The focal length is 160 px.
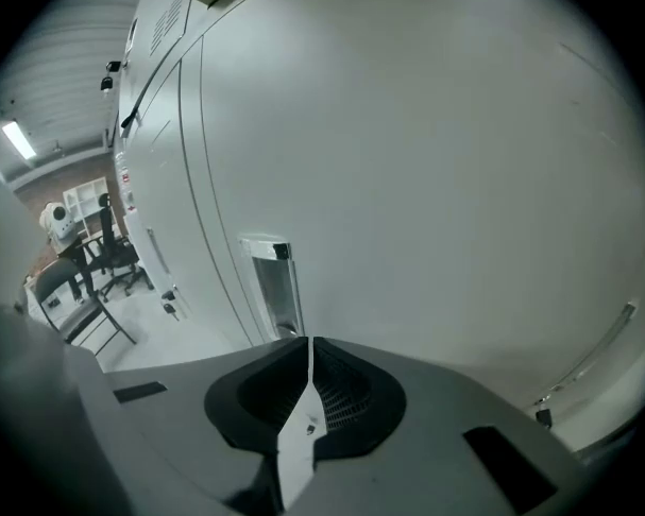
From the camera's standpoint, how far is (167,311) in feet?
0.791

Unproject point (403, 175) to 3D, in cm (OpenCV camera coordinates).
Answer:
(2.5, -2.5, 4.4)

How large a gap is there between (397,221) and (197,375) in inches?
4.10

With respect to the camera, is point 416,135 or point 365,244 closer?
point 416,135

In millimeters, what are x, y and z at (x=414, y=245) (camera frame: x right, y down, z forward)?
(32, -4, 52)

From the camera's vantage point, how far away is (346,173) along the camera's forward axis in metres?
0.050

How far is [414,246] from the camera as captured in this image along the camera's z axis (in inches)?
2.05

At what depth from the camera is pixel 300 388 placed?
0.301 ft

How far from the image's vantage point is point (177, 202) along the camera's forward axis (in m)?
0.105

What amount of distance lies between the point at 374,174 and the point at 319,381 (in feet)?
0.401

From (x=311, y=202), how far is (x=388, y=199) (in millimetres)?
28

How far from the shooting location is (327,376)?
8.7 cm

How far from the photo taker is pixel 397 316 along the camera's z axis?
0.067m

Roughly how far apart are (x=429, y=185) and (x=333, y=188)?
3.2cm

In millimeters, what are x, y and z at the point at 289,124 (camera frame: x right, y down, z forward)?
(-12, -49, 49)

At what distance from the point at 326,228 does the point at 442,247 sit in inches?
1.68

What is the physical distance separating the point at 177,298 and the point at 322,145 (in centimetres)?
37.4

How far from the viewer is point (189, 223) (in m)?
0.110

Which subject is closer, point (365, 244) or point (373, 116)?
point (373, 116)

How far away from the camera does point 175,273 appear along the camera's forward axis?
19.1 cm
